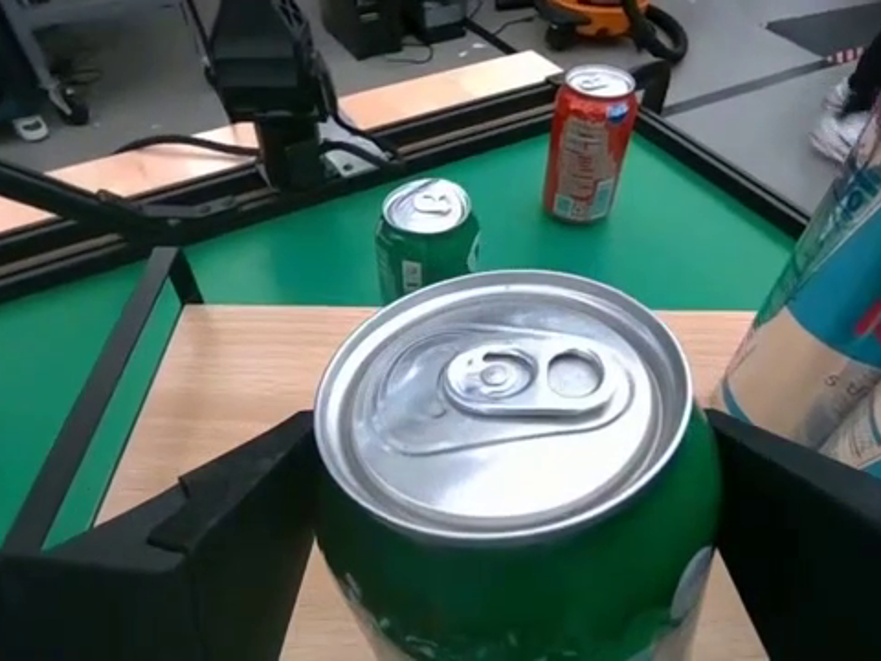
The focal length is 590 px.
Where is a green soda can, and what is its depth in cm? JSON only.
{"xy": [512, 458], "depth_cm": 8.1}
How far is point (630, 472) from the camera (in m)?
0.078
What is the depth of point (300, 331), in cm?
26.3
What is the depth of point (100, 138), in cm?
221.9
